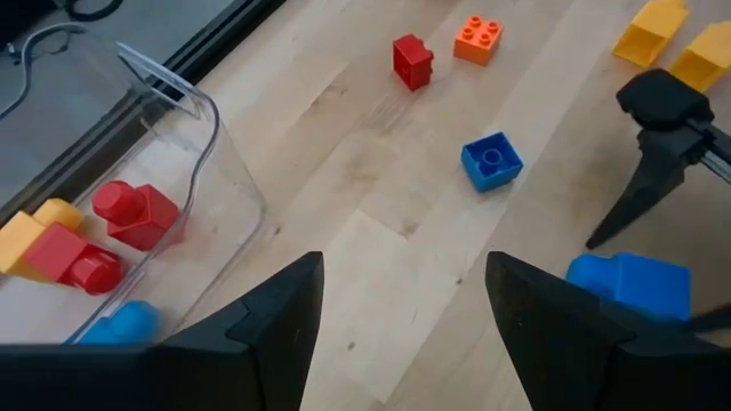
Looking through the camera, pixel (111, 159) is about 12.5 in away.
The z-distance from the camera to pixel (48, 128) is 12.4 in.
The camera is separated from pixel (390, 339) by 9.6 in.
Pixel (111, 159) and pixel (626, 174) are 16.5 in apart.
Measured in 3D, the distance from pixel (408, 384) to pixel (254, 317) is 7.6 in.
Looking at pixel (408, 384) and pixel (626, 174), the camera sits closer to pixel (408, 384).
